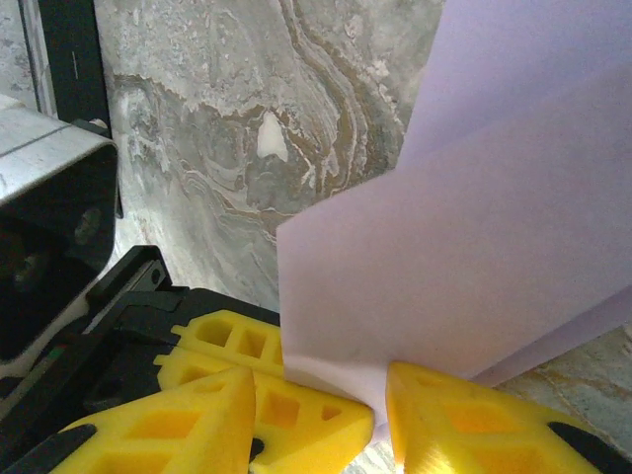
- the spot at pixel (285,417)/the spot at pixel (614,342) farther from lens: The spot at pixel (285,417).
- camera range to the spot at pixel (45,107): 38.8 centimeters.
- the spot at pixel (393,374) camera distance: 8.6 centimeters.
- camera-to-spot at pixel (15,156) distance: 7.7 centimeters.
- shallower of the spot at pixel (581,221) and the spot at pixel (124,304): The spot at pixel (581,221).
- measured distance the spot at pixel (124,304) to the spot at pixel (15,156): 6.1 centimeters.
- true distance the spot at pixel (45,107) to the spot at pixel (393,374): 45.1 centimeters.
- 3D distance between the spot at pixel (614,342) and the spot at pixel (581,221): 2.3 centimeters.
